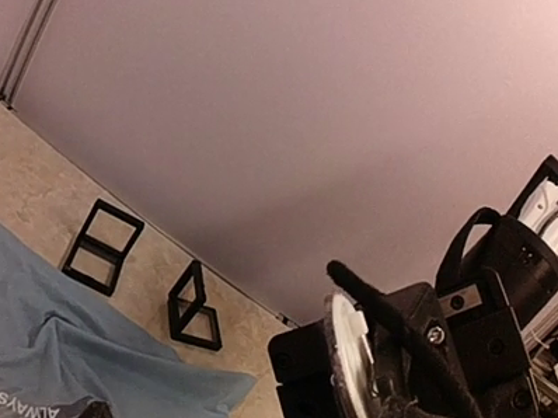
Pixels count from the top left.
Question: Depth to pixel (554, 87), please.
Answer: 643 millimetres

Question: How far are pixel (203, 6) and pixel (526, 10) from each other?
Answer: 482 millimetres

Question: what is distance between pixel (236, 352) and pixel (488, 45)
Answer: 554 millimetres

Question: How far into the scene is pixel (203, 6), counting from the camera?
Answer: 701 millimetres

